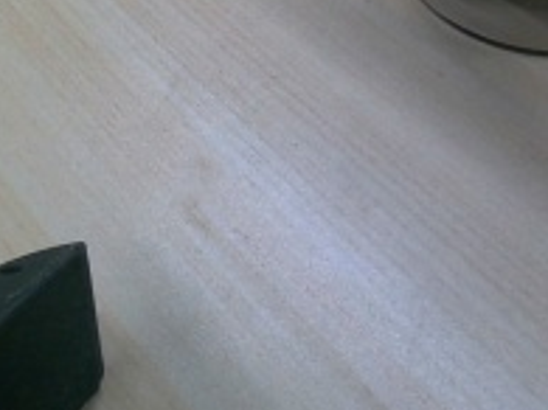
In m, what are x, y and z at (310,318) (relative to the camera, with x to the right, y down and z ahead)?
(0.006, 0.019, 0.100)

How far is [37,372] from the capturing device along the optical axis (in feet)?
0.238

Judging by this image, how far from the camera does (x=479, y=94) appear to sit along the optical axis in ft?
0.391

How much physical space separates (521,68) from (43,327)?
100 millimetres

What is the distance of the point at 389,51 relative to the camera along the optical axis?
12.6 centimetres

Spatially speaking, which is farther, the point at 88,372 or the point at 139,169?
the point at 139,169

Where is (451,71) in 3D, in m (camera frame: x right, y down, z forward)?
(0.036, -0.027, 0.122)

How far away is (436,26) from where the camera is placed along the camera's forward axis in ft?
0.421

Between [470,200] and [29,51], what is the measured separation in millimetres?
95

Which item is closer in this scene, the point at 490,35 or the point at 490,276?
the point at 490,276

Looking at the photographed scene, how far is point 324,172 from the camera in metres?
0.114

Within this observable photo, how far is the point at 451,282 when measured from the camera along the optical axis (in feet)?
0.331

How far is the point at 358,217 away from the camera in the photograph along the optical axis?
0.108 metres

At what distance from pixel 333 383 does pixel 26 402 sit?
0.044 metres

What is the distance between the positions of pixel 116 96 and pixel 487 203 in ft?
0.247

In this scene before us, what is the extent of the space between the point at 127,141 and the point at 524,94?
78mm

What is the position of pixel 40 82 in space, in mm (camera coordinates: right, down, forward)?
(-47, -25, 130)

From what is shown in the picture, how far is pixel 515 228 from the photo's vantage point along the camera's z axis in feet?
0.343

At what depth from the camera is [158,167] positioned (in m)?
0.117

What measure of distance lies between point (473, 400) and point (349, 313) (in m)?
0.024
